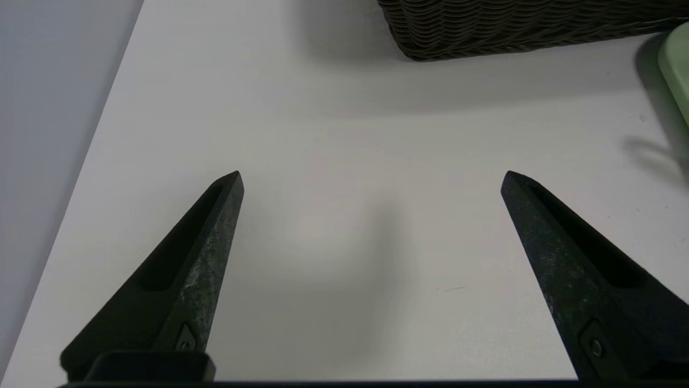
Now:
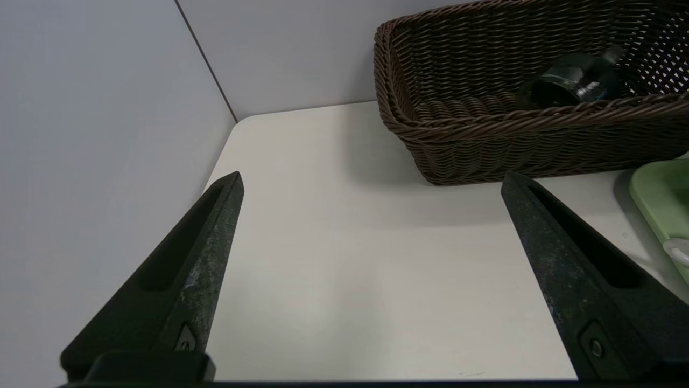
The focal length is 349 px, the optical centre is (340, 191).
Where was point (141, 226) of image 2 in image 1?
[28, 125]
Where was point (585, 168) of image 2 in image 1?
[607, 33]
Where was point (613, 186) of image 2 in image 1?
[636, 56]
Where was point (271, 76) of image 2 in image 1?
out of view
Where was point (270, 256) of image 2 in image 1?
[210, 158]
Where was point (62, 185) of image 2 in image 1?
out of view
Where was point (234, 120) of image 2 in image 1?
out of view
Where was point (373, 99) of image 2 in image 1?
out of view
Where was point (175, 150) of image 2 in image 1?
[60, 17]
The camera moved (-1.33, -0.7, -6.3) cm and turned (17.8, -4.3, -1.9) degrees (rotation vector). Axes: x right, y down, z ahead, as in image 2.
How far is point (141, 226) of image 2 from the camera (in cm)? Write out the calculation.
Match in image 1: (28, 125)
Lens distortion: small
Without the rotation = (28, 125) rotated by (-17.8, 4.3, 1.9) degrees = (76, 226)
Disparity in x = 76 - 141 = -65 px
Pixels from centre = 76 - 340 = -264 px
Depth = (focal length × move right - pixels from centre × move ahead) / disparity = (349 × (-1.33) - (-264) × (-6.3)) / (-65) = (-464.17 - 1663.2) / (-65) = -2127.37 / (-65) = 32.7 cm
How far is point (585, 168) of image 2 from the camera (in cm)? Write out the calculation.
Match in image 1: (607, 33)
Lens distortion: small
Without the rotation = (607, 33) rotated by (-17.8, 4.3, 1.9) degrees = (629, 154)
Disparity in x = 629 - 585 = 44 px
Pixels from centre = 629 - 340 = 289 px
Depth = (focal length × move right - pixels from centre × move ahead) / disparity = (349 × (-1.33) - 289 × (-6.3)) / 44 = (-464.17 - (-1820.7)) / 44 = 1356.53 / 44 = 30.8 cm
